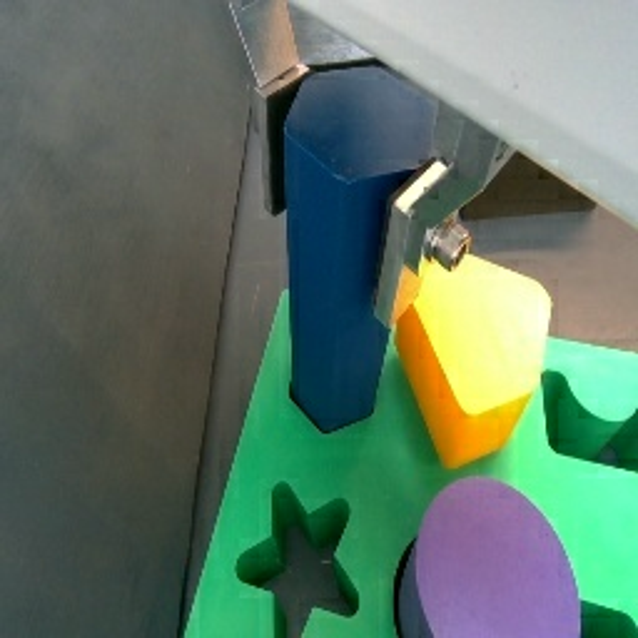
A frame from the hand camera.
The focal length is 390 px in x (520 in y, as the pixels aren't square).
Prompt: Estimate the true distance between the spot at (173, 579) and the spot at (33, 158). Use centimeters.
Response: 20.6 cm.

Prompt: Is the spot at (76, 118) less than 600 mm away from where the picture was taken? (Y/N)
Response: Y.

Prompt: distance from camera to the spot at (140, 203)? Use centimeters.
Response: 28.6 cm.

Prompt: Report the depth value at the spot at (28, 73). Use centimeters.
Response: 25.4 cm.

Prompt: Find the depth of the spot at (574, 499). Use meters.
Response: 0.184 m.

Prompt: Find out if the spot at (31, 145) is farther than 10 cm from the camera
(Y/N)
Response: Y.

